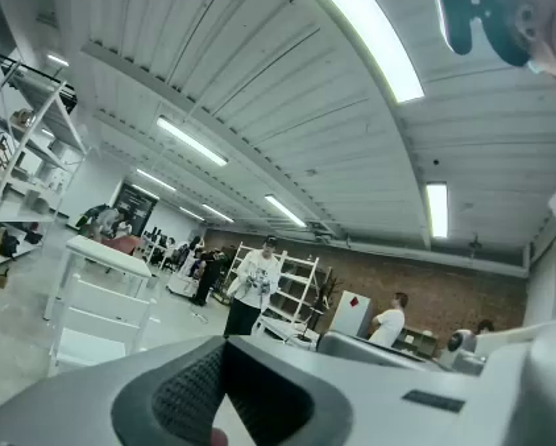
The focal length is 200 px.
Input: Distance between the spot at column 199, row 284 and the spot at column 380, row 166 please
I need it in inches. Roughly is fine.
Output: 160 inches
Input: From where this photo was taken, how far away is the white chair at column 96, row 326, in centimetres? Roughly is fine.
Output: 54 centimetres
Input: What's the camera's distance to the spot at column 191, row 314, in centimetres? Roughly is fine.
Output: 320 centimetres
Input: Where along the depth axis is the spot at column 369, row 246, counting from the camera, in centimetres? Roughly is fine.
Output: 421 centimetres
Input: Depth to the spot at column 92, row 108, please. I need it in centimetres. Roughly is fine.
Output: 250 centimetres
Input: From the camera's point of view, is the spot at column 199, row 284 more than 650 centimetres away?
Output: nope
